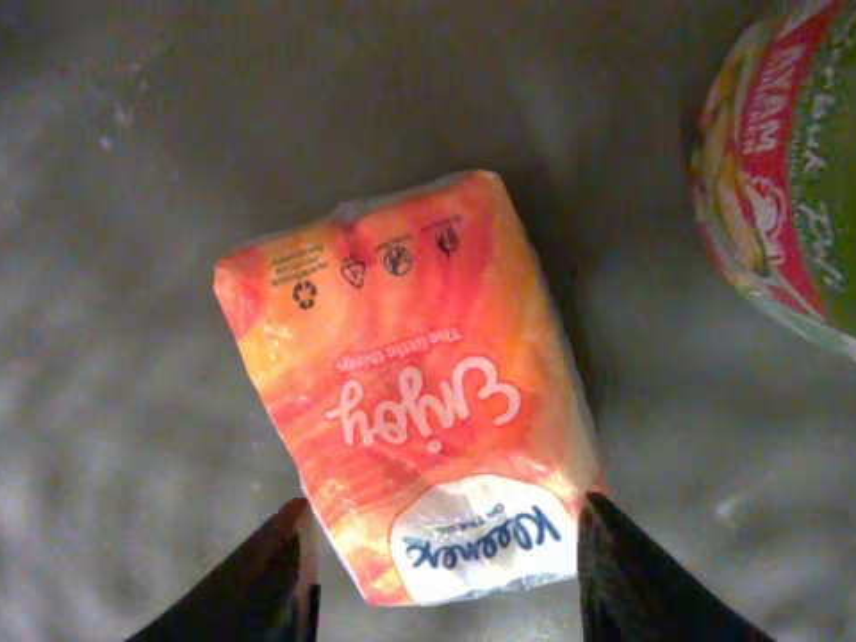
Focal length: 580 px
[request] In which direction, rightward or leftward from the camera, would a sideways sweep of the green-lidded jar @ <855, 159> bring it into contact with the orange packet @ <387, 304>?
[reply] Leftward.
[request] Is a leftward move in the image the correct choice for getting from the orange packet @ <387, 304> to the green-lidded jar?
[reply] No.
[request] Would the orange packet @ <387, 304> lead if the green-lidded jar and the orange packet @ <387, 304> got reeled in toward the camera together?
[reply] No.
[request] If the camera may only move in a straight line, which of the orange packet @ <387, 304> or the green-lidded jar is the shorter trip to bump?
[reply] The green-lidded jar.
